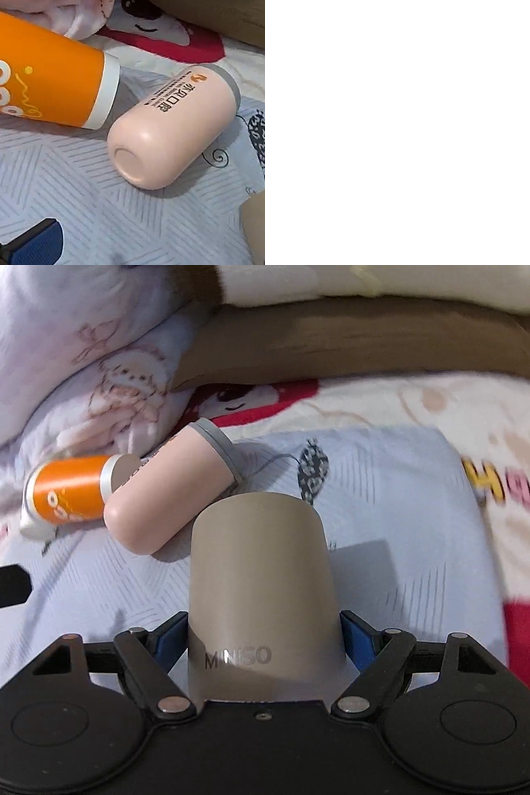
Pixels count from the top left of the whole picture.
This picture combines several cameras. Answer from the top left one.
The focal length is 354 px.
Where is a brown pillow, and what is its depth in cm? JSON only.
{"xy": [261, 4], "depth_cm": 40.1}
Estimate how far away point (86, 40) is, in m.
0.336
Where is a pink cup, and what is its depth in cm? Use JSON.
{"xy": [171, 127], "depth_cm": 24.0}
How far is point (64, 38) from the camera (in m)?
0.235
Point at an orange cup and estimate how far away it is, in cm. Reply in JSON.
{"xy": [19, 69], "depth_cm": 20.8}
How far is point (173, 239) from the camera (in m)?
0.258
